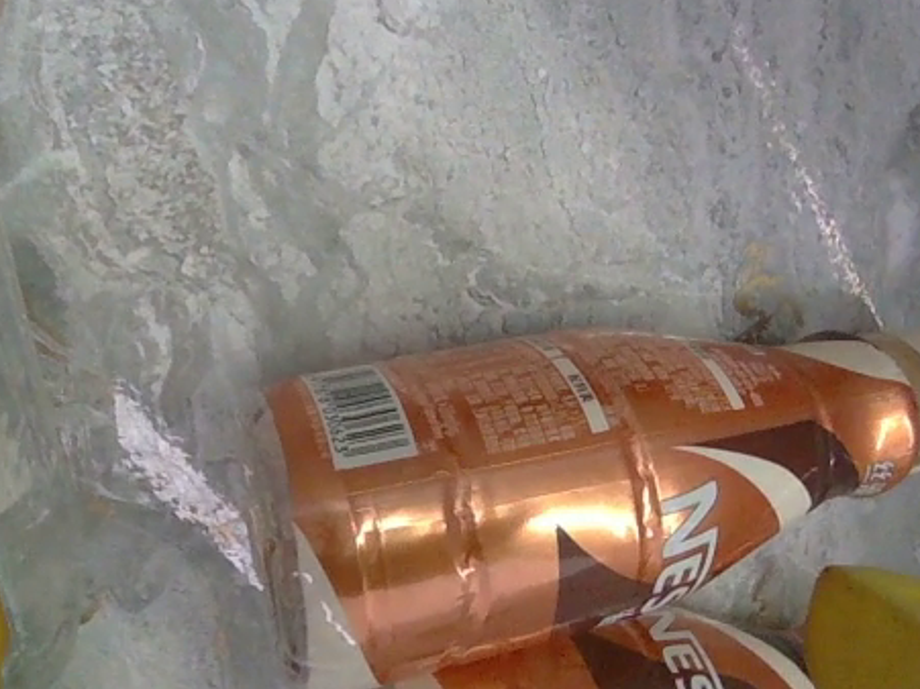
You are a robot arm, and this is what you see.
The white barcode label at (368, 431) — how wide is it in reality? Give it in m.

0.013

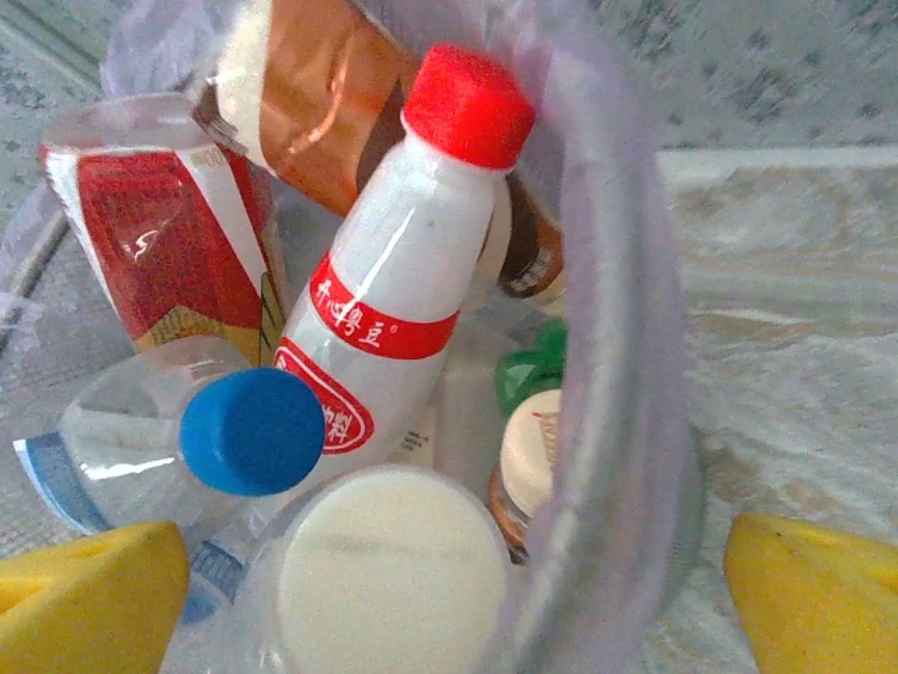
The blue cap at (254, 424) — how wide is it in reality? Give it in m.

0.033

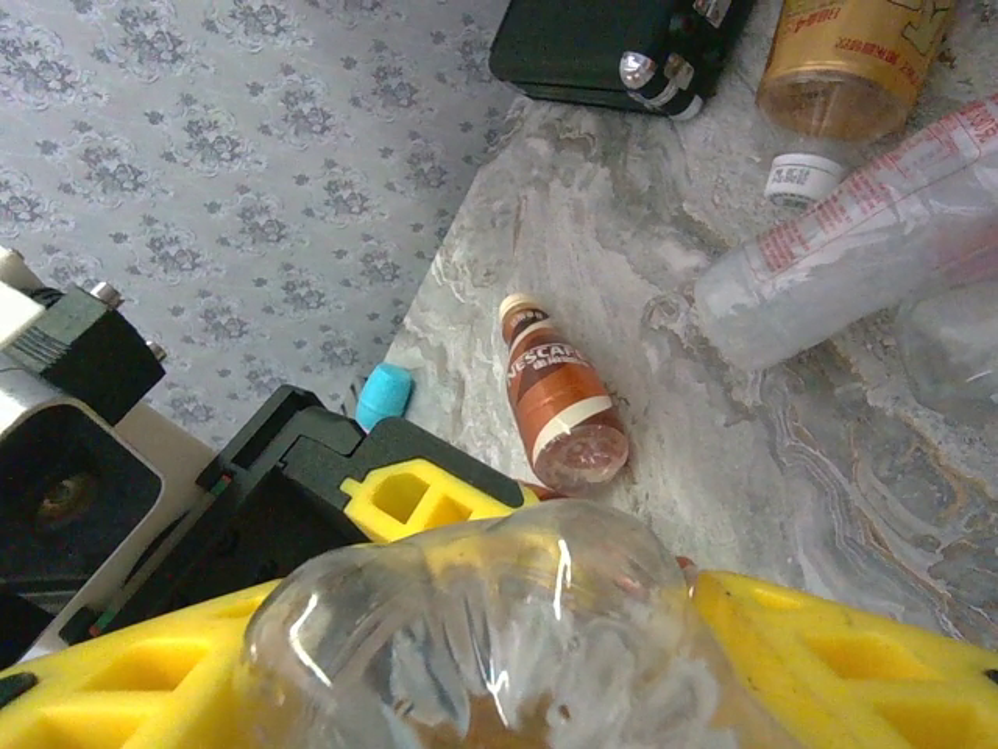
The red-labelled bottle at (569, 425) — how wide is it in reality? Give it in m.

0.054

